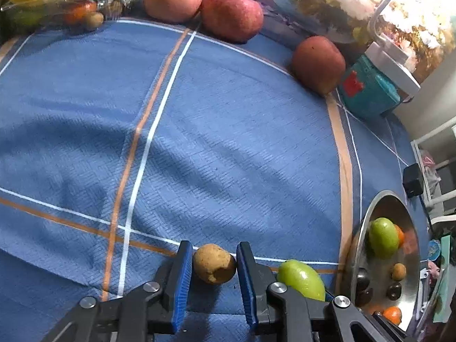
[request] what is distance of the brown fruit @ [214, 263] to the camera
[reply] About 110mm.
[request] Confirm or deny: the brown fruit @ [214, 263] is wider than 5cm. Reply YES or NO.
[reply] NO.
